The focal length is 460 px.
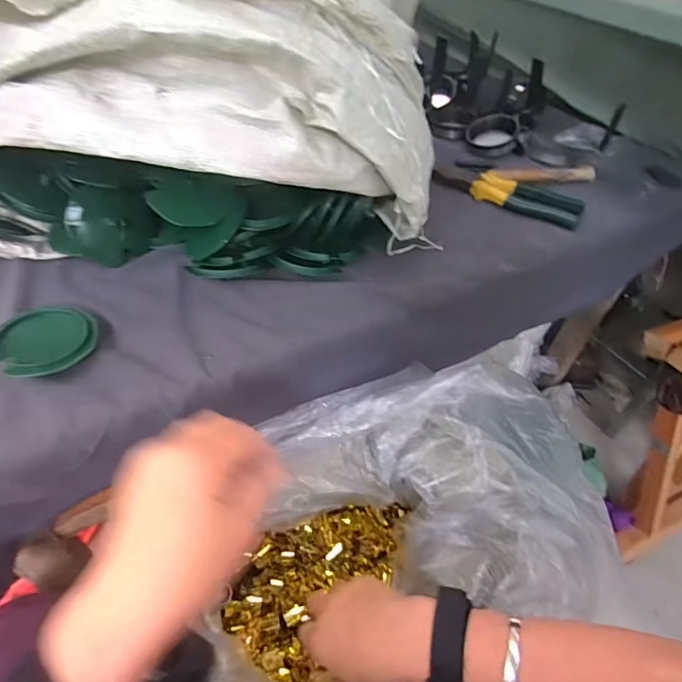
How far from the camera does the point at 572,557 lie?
1.345 ft

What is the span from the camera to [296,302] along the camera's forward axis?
0.406 meters

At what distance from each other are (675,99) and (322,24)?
560mm

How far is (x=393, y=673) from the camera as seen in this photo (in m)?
0.321

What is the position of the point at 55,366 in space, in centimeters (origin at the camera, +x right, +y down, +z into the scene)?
(-21.2, 1.9, 33.8)

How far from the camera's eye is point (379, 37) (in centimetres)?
36.7

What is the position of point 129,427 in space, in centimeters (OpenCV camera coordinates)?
(-15.2, 6.2, 32.7)

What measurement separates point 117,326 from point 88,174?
13.8 cm

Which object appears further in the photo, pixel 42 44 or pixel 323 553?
pixel 323 553

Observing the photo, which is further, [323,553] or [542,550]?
[323,553]

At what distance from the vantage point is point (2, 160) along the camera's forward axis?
386 mm

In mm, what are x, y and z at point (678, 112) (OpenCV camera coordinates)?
(468, -316, 632)

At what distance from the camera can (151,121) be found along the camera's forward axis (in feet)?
1.067

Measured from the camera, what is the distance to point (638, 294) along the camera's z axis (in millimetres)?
878

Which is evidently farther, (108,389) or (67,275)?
(67,275)

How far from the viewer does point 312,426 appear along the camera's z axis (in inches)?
15.97

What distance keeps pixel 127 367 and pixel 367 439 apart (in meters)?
0.219

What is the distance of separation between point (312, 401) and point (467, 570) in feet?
0.727

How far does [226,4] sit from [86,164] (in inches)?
6.79

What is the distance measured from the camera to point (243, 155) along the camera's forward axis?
13.21 inches

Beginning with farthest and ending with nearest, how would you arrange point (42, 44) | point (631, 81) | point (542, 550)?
point (631, 81) > point (542, 550) > point (42, 44)

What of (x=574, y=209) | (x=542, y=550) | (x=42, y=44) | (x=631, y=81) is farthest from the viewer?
(x=631, y=81)

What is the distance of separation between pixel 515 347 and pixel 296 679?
63.2 centimetres
